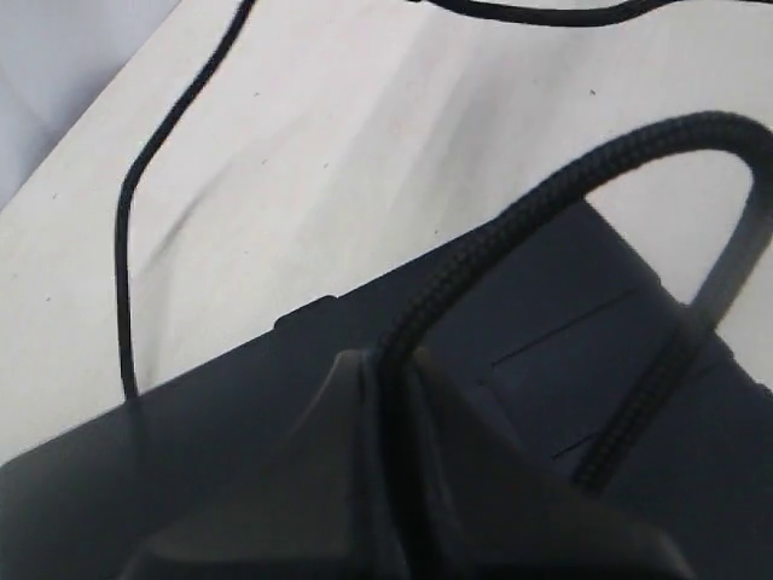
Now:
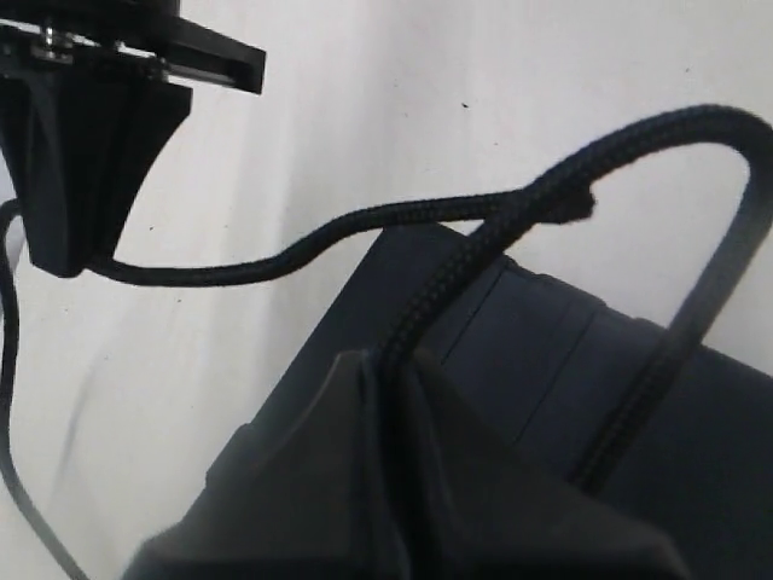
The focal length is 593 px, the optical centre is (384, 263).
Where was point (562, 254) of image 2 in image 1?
[644, 237]
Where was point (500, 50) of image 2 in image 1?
[635, 62]
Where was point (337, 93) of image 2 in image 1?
[471, 47]
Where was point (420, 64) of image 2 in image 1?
[557, 50]
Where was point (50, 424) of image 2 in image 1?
[97, 224]
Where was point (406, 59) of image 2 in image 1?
[545, 41]
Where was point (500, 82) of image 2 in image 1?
[627, 87]
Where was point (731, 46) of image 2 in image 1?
out of view
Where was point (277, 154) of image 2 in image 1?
[397, 76]
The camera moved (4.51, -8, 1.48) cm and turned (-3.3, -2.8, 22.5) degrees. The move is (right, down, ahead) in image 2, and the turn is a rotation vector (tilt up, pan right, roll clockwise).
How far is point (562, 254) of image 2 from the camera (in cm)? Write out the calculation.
In image 1: (644, 237)
Lens distortion: small
Corrected for the turn = (644, 237) rotated by (3.3, 2.8, -22.5) degrees = (643, 96)
Parallax in y = 96 - 254 = -158 px
Pixels from centre = 96 - 263 = -167 px
Depth = (focal length · move down - pixels from centre · move ahead) / parallax = (593 · (-8) - (-167) · 1.48) / (-158) = (-4744 - (-247.16)) / (-158) = -4496.84 / (-158) = 28.5 cm
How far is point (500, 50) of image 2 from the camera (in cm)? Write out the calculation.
In image 1: (635, 62)
Lens distortion: small
Corrected for the turn = (635, 62) rotated by (3.3, 2.8, -22.5) degrees = (568, -71)
Parallax in y = -71 - 50 = -121 px
Pixels from centre = -71 - 263 = -334 px
Depth = (focal length · move down - pixels from centre · move ahead) / parallax = (593 · (-8) - (-334) · 1.48) / (-121) = (-4744 - (-494.32)) / (-121) = -4249.68 / (-121) = 35.1 cm
